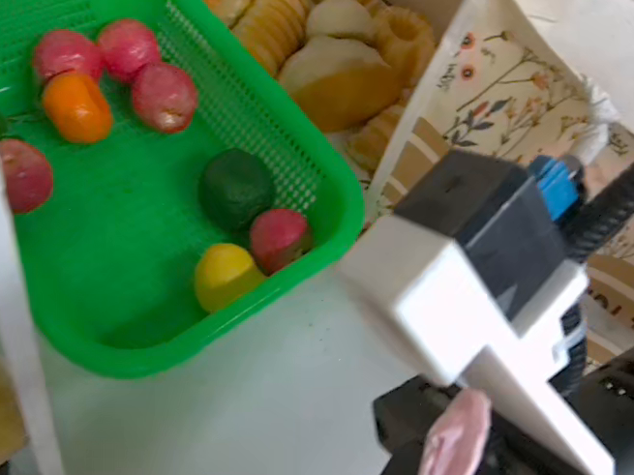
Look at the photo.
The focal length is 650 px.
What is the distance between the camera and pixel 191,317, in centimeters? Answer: Around 54.9 cm
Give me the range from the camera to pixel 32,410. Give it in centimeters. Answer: Around 30.2 cm
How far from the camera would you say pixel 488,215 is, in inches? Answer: Around 5.5 in
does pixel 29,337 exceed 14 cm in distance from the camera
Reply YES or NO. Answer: YES
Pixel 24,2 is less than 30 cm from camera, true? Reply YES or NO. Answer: NO
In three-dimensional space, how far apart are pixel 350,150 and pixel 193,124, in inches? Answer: Around 6.3 in
